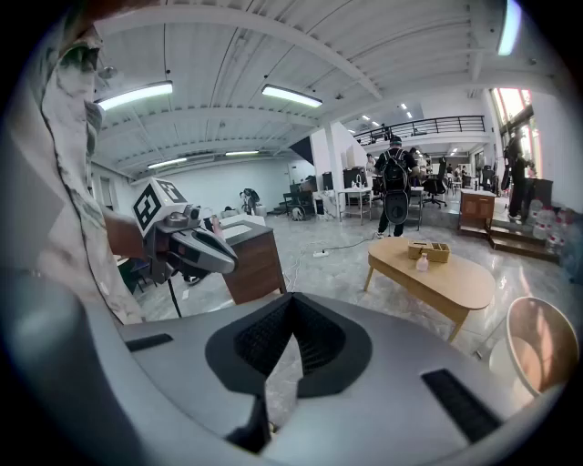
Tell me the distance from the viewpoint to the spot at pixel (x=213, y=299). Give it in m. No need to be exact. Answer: roughly 1.45 m
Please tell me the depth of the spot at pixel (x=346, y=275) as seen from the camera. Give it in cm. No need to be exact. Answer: roughly 158 cm
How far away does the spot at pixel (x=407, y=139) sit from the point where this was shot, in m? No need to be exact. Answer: roughly 5.38 m
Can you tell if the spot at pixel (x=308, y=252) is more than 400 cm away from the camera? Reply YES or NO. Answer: NO
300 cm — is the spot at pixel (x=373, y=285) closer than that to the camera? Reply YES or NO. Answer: YES
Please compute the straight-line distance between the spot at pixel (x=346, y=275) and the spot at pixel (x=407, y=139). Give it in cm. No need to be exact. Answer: roughly 855 cm
